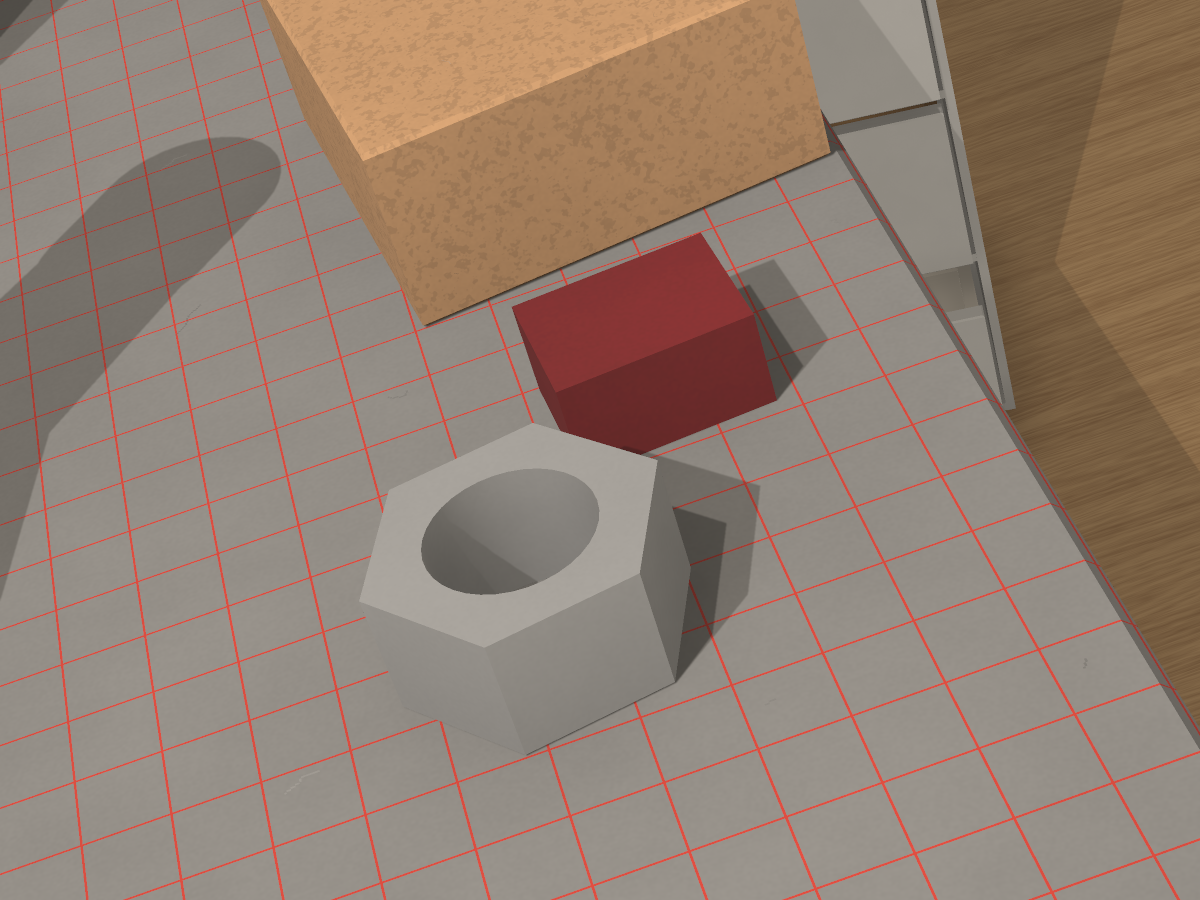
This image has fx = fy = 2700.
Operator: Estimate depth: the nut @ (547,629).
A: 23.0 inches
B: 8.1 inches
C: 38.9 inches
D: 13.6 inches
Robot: D: 13.6 inches
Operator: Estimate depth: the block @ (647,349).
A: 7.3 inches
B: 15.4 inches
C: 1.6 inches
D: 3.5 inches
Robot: B: 15.4 inches
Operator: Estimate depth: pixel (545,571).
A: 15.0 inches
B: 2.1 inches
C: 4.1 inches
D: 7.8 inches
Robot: A: 15.0 inches
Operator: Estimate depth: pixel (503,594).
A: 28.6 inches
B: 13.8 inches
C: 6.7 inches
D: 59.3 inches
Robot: B: 13.8 inches
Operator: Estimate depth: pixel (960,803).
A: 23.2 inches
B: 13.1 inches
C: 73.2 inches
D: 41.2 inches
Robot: B: 13.1 inches
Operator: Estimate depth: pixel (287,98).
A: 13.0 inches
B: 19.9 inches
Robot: B: 19.9 inches
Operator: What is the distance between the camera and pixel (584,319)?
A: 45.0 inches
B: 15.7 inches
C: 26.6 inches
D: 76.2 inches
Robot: B: 15.7 inches
